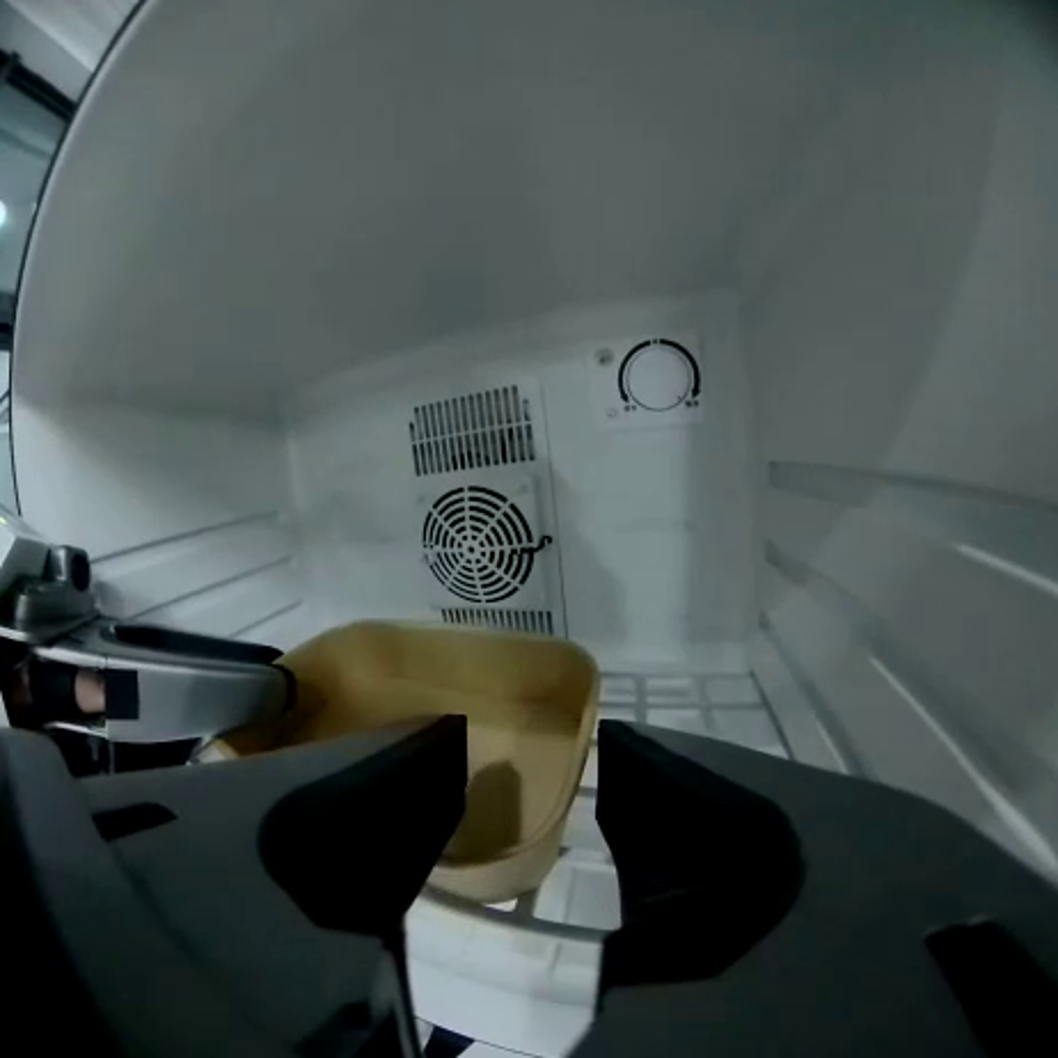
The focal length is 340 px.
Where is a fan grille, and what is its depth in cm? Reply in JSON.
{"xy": [482, 539], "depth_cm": 22.0}
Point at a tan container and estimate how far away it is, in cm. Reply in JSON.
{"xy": [479, 713], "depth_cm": 14.8}
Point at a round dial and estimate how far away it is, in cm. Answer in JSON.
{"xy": [660, 379], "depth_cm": 17.6}
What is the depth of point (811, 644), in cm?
11.4
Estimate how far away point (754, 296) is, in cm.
12.4
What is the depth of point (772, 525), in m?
0.150
